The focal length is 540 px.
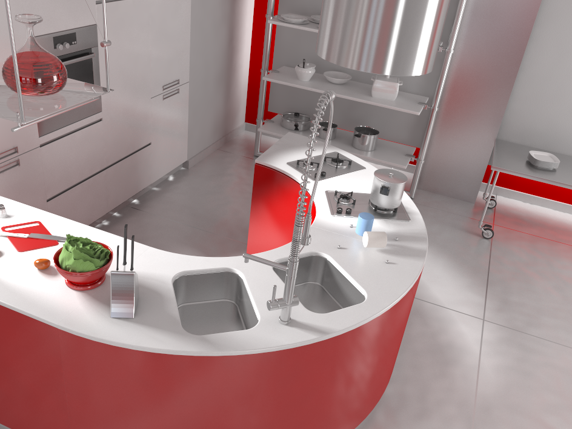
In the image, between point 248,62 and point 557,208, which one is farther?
point 248,62

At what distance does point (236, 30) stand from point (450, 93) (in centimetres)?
219

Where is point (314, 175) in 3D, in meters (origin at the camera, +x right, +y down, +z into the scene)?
(0.18, -0.24, 3.36)

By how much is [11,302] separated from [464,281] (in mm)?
3169

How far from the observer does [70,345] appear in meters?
2.03

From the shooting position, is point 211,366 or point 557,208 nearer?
point 211,366

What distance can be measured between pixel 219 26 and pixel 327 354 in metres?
3.79

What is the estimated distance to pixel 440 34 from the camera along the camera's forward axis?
9.01ft

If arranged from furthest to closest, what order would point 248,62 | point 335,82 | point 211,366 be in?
point 248,62 > point 335,82 > point 211,366

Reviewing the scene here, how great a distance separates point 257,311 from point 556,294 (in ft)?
9.51

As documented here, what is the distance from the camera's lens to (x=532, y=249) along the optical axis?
4.64 m

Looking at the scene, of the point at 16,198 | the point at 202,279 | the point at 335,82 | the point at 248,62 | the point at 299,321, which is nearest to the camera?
the point at 299,321

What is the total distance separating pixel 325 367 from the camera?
222cm

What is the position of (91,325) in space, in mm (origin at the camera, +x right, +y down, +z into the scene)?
(-730, 417, 2012)

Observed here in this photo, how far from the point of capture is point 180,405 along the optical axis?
6.88 feet

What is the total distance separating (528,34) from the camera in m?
4.50

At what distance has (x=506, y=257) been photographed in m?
4.48

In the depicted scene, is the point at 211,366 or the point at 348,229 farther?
the point at 348,229

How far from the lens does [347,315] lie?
2.23m

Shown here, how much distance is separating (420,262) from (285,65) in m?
3.40

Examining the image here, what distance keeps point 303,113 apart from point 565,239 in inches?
108

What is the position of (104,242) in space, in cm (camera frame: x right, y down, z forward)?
(-84, 13, 249)

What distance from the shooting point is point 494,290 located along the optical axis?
4.05 metres
